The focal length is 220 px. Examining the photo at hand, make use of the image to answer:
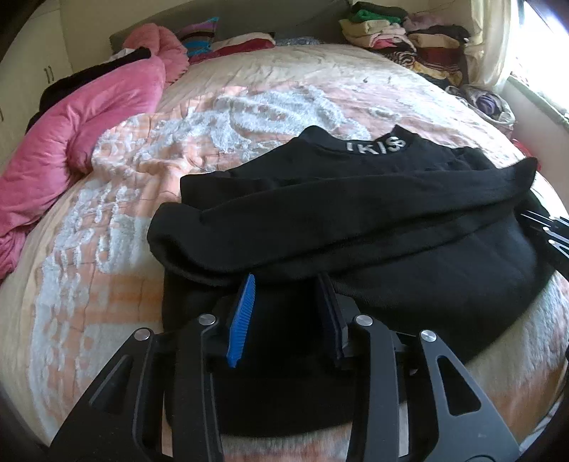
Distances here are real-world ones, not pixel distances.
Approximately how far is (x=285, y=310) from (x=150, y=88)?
611 mm

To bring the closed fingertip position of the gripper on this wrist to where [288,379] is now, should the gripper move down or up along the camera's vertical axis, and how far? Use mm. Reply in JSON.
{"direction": "down", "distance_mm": 42}

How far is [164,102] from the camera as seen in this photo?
520mm

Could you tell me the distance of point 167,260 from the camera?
119 mm

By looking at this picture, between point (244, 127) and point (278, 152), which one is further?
point (244, 127)

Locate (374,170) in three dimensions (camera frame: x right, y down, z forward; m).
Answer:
(0.090, -0.056, 0.201)

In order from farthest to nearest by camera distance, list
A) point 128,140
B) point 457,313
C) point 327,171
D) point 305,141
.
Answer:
1. point 128,140
2. point 305,141
3. point 327,171
4. point 457,313

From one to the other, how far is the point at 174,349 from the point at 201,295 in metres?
0.06

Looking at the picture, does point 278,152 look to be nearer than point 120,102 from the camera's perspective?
Yes

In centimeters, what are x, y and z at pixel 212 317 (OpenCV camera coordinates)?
(-2.8, 3.5, 7.6)

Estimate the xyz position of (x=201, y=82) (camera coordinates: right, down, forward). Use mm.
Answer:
(-289, -502, 608)

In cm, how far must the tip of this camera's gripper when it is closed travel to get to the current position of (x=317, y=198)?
5.7

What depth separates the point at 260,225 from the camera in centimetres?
13.2

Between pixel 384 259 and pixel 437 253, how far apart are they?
0.141 feet

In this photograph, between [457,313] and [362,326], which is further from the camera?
[457,313]

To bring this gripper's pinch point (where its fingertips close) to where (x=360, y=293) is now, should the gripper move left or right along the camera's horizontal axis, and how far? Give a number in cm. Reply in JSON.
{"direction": "right", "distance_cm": 4.1}

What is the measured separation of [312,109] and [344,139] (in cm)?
11.1

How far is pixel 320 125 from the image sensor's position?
0.948ft

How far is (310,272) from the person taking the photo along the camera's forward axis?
0.12 m

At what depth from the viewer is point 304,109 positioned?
1.073 ft

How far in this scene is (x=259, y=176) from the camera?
0.19 metres

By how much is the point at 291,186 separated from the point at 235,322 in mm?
98

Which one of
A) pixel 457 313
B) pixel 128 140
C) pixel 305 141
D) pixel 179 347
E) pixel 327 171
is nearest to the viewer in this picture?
pixel 179 347

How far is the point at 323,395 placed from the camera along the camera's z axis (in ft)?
0.27

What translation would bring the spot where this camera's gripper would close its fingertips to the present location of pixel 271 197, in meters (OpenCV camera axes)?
(-0.008, -0.054, 0.010)

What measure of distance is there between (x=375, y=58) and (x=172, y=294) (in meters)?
1.23

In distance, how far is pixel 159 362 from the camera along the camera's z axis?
5.6 cm
